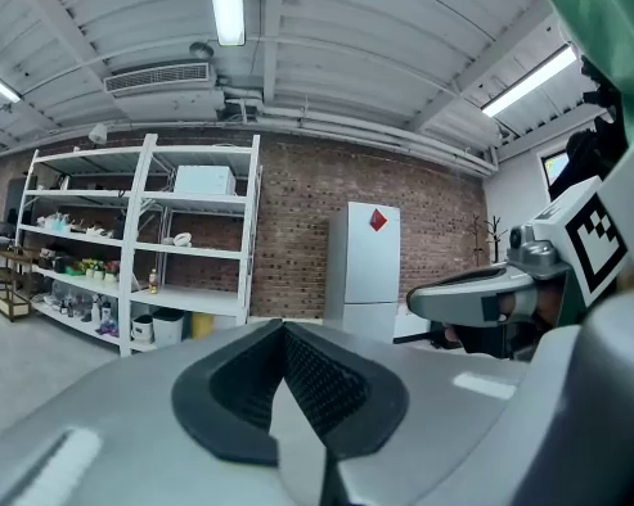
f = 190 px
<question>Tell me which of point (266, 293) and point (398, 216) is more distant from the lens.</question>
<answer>Point (266, 293).</answer>
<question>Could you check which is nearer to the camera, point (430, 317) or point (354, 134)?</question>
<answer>Point (430, 317).</answer>
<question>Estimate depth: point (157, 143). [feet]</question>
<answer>5.3 feet.</answer>
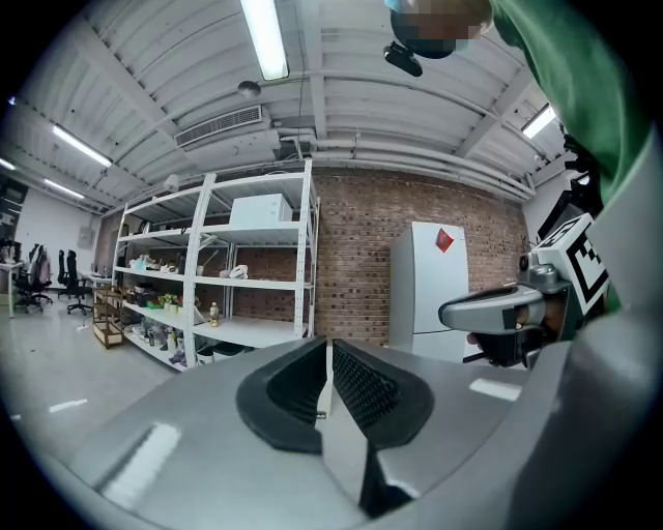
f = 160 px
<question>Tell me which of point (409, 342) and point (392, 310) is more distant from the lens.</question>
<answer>Point (392, 310).</answer>
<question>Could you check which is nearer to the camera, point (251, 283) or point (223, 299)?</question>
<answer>Point (251, 283).</answer>
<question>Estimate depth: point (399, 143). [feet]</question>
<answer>5.5 feet.</answer>
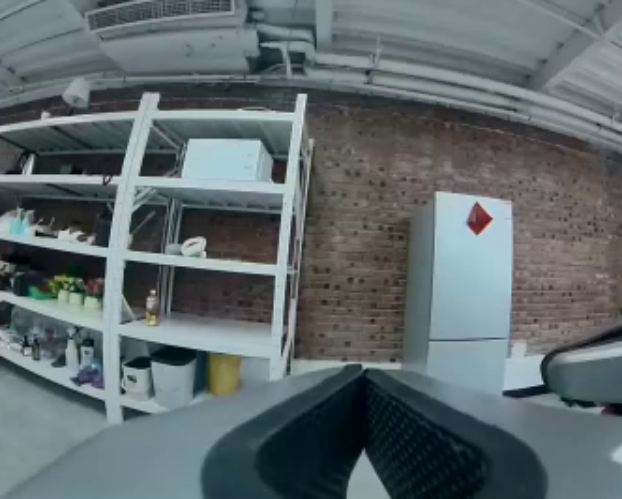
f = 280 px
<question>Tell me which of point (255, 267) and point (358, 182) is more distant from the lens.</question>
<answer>Point (358, 182).</answer>
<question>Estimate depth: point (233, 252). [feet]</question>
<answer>6.9 feet.</answer>
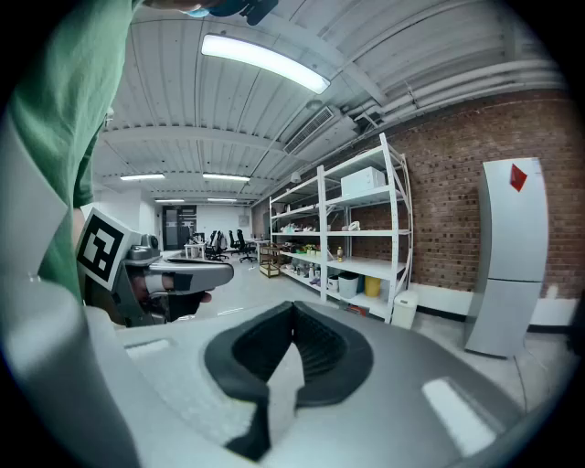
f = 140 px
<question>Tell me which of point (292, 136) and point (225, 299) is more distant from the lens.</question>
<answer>Point (292, 136).</answer>
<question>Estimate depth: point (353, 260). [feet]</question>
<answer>6.0 feet.</answer>
